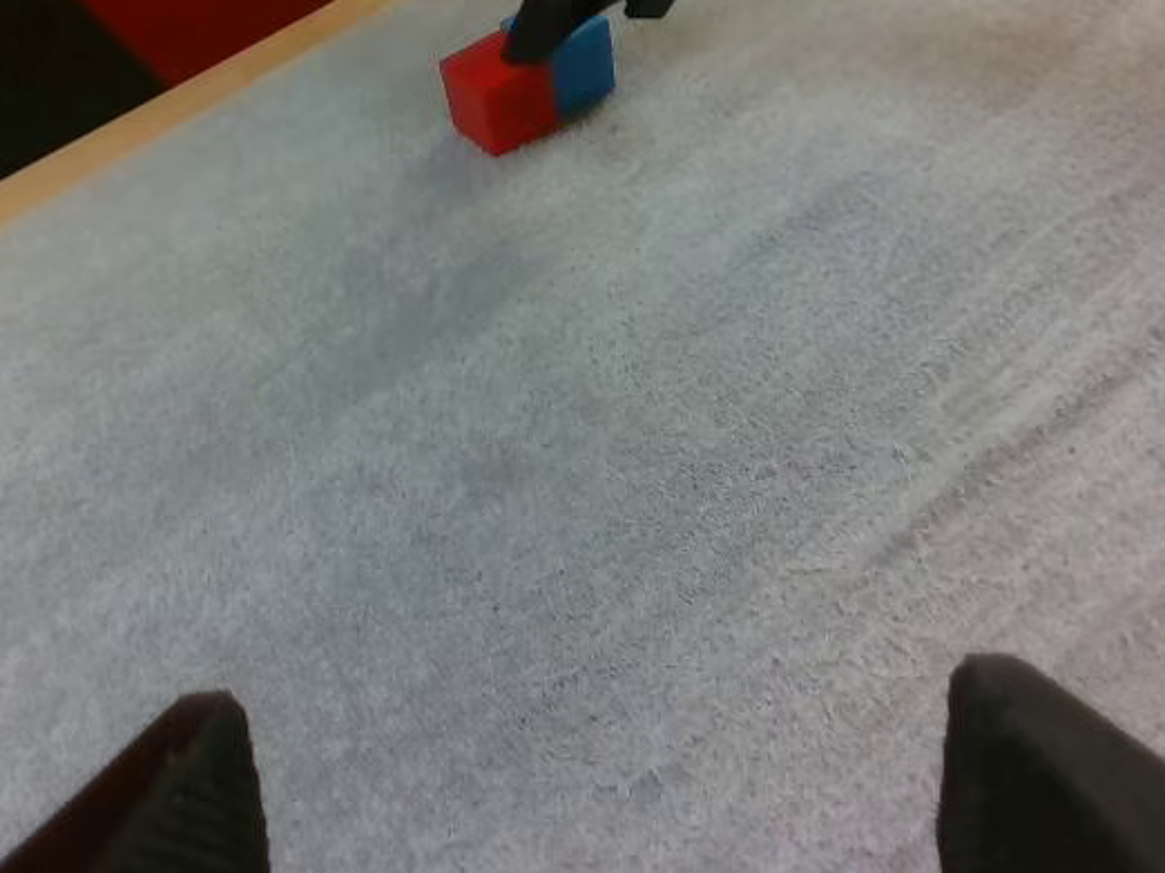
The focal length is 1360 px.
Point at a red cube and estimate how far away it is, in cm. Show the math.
Location: (503, 103)
Edges: (478, 42), (520, 143)
Size in pixels = sqrt((520 - 478)**2 + (143 - 42)**2) = 109 px
Actual size ~ 5.3 cm
Distance = focal length * actual size / size in pixels = 1360 * 5.3 / 109 = 66.1 cm
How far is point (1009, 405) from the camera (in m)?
0.511
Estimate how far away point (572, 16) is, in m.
0.591
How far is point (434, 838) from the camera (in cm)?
42.2
